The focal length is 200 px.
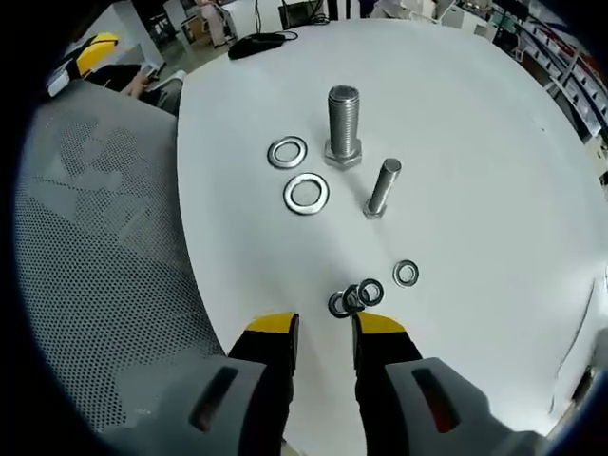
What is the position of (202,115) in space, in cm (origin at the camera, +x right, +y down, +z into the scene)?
(-15.6, -15.0, 20.7)

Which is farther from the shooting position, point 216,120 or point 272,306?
point 216,120

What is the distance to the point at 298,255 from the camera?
0.466 ft

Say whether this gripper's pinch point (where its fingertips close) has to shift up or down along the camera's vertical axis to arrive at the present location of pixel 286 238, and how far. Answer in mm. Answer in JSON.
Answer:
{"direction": "up", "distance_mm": 46}

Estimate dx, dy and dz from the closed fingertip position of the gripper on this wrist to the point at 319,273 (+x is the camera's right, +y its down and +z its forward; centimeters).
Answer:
(-1.0, -2.3, 0.9)

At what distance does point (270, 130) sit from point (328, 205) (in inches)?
4.00

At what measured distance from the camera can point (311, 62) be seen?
219 millimetres

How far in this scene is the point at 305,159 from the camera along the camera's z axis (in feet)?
0.541

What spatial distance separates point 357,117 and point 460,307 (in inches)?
6.22

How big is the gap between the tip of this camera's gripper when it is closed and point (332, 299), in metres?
0.006

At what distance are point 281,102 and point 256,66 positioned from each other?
13.1 centimetres

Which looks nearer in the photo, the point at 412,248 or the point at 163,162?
the point at 412,248

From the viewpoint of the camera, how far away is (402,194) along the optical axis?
14.8cm

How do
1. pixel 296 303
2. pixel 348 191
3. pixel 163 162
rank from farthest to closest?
pixel 163 162 → pixel 348 191 → pixel 296 303

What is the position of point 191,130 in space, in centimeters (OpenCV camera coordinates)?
(-16.6, -12.5, 20.1)

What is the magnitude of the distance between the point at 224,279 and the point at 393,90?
0.866 ft

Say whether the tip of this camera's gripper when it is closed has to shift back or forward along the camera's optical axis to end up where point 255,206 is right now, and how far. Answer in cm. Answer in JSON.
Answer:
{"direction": "forward", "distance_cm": 2.9}

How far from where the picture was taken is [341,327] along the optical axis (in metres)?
0.125

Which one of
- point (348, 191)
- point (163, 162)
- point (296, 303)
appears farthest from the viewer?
point (163, 162)

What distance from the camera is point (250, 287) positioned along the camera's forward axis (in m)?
0.139

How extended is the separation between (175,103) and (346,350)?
927mm

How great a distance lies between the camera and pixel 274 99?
0.643 ft

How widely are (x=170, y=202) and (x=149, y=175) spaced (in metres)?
0.054

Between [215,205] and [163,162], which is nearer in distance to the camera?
[215,205]

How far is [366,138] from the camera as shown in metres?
0.166

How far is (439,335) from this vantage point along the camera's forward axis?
114 millimetres

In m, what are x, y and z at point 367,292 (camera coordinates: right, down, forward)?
(0.033, 0.045, 0.129)
